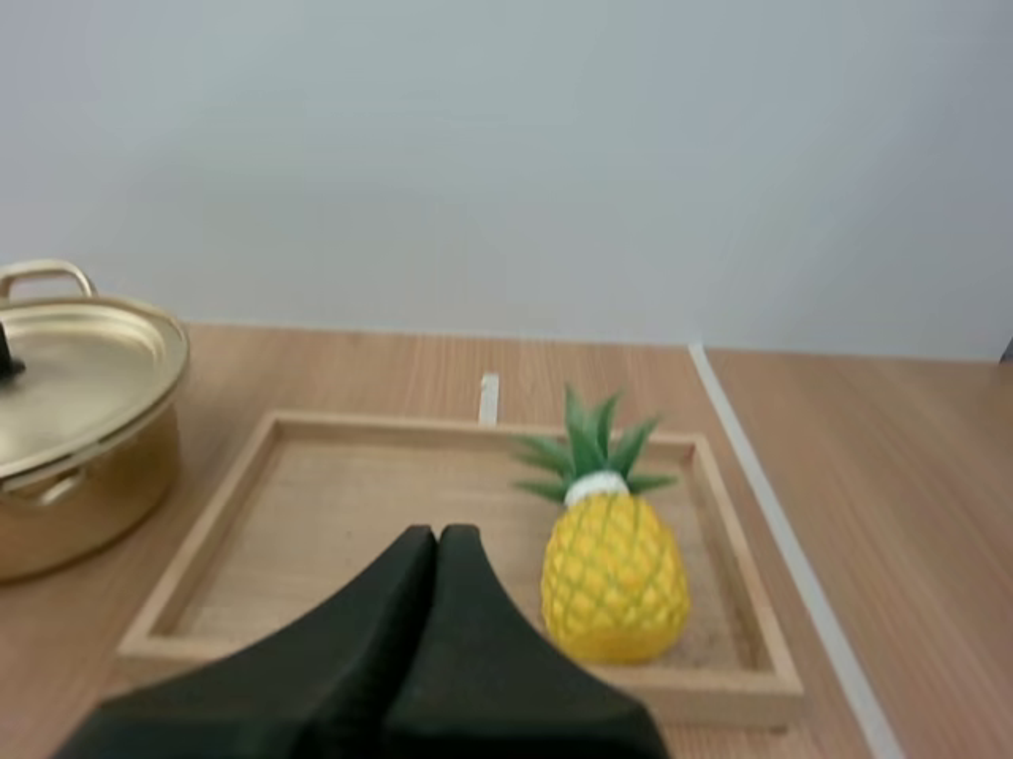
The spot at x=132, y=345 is 7.2 centimetres above the work surface.
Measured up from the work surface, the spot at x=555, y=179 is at 12.7 centimetres.
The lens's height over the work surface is 24.1 centimetres.
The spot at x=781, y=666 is 2.3 centimetres above the work surface.
